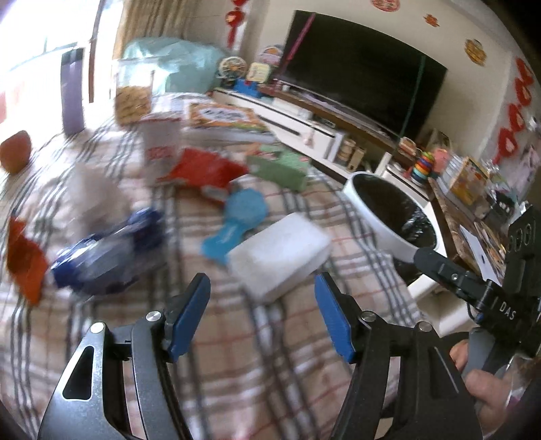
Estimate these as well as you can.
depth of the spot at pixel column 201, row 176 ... 20.7 cm
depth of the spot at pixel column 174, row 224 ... 19.8 cm
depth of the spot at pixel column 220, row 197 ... 22.2 cm
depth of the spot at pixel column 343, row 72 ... 113.2 cm
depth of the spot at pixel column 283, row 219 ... 18.9 cm
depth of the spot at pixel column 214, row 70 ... 148.3 cm
